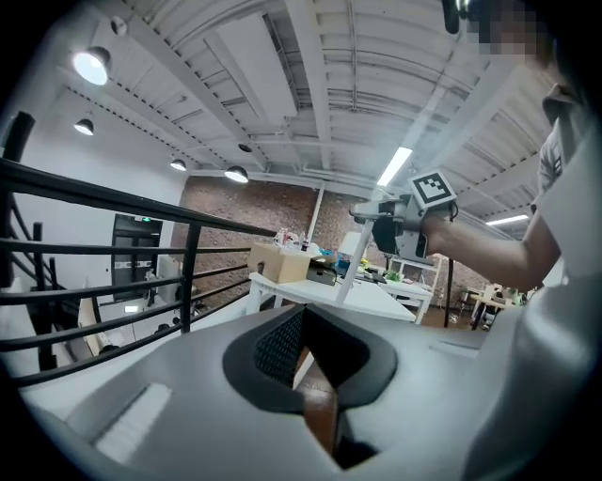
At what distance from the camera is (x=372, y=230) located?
288 mm

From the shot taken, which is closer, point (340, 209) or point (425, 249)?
point (425, 249)

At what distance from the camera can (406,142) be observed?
188.4cm

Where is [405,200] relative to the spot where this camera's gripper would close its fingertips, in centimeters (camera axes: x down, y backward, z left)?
(-11.6, -10.3, -17.4)

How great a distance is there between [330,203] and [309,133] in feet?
5.852

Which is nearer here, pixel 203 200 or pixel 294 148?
pixel 294 148

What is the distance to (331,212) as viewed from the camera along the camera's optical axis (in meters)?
3.660

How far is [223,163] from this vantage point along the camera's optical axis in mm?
4575

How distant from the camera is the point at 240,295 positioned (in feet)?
4.733

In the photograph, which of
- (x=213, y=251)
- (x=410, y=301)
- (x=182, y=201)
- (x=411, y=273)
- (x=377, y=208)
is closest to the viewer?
(x=377, y=208)

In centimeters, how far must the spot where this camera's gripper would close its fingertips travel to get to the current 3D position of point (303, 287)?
58.4

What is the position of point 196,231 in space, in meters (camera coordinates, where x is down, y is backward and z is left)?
(-0.030, -0.754, 0.645)

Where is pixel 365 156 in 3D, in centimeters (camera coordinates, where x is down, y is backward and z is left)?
(-175.7, -272.1, -139.1)

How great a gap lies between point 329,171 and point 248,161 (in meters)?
2.865

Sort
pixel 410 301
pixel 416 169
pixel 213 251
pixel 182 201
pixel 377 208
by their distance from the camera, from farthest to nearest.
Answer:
1. pixel 182 201
2. pixel 410 301
3. pixel 416 169
4. pixel 213 251
5. pixel 377 208

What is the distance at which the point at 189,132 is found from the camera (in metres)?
2.848

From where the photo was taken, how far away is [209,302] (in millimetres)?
4206

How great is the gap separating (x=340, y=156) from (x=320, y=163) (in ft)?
2.233

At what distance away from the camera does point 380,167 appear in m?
2.915

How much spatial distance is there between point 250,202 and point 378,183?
11.556 ft

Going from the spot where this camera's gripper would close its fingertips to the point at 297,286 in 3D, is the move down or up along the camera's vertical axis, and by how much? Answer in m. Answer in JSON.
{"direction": "down", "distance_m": 0.190}

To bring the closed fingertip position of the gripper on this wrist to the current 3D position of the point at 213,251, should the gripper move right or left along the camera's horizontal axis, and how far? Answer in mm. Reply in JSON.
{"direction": "left", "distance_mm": 653}

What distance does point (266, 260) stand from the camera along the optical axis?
0.680 meters

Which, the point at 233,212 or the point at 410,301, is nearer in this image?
the point at 410,301

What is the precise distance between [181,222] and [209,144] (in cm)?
447.3

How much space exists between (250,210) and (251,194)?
521 mm

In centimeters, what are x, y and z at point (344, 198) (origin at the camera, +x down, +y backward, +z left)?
(-100.7, -362.0, -114.0)
